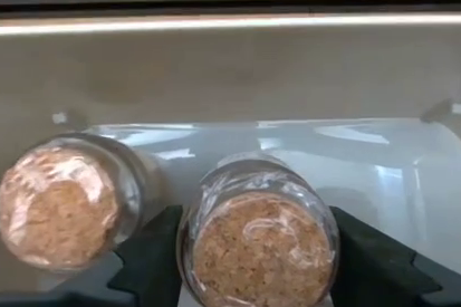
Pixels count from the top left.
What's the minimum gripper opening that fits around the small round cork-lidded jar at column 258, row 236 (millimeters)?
My estimate is 38mm.
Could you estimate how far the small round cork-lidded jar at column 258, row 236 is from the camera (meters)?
That's 0.081m.
